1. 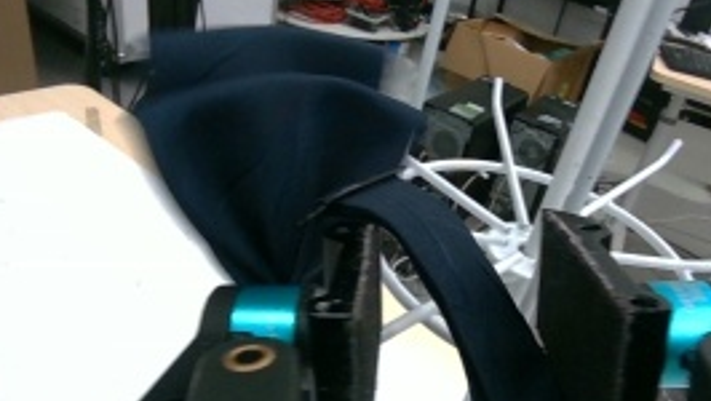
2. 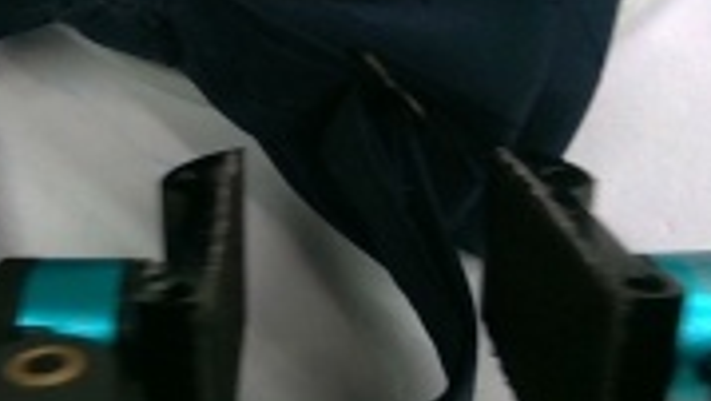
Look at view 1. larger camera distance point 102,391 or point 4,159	Point 4,159.
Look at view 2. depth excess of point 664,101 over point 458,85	4.6 centimetres.
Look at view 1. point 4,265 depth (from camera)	41.8 centimetres.
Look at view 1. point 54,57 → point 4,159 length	191.9 centimetres.
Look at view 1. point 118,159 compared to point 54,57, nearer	Point 118,159.
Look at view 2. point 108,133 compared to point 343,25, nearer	Point 343,25.
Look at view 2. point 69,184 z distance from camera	11.7 centimetres.
